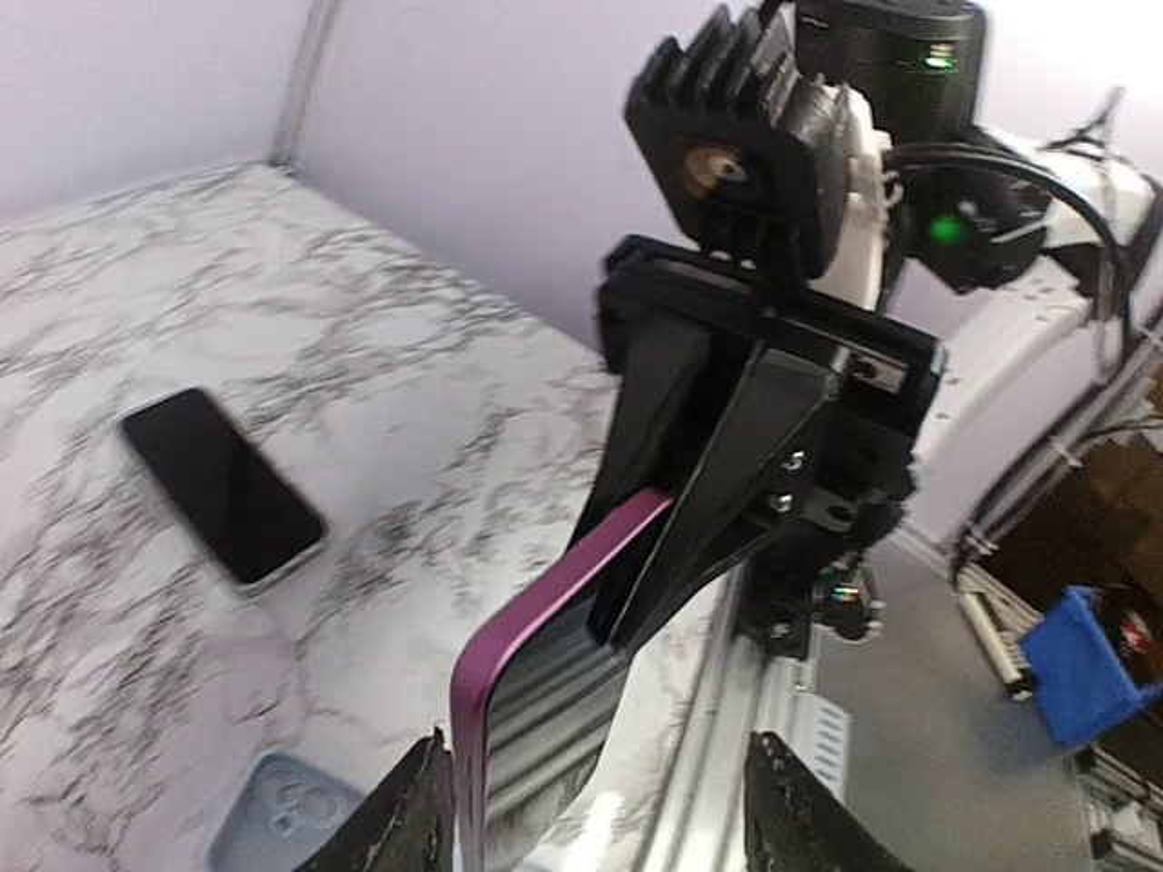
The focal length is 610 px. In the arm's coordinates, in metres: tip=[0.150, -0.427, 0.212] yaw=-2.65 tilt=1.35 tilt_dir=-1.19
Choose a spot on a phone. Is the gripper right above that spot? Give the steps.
Phone: at (237, 504)
Going straight down, the gripper lands at: (496, 837)
Offset right in the image ≈ -0.132 m
Offset up in the image ≈ 0.180 m
Image right, in the arm's axes = (cos(yaw), sin(yaw)) = (cos(-2.65), sin(-2.65)) = (-0.882, -0.472)
Image up, in the arm's axes = (-sin(yaw), cos(yaw)) = (0.472, -0.882)
Move = offset right × image right + offset up × image up = -0.132 × (-0.882, -0.472) + 0.180 × (0.472, -0.882) = (0.201, -0.096) m
Target = tip + move = (0.150, -0.427) + (0.201, -0.096) = (0.351, -0.523) m
Distance to move = √(0.201² + (-0.096)²) = 0.223 m
Lined up (within 0.02 m)? 0.223 ≥ 0.02, so no
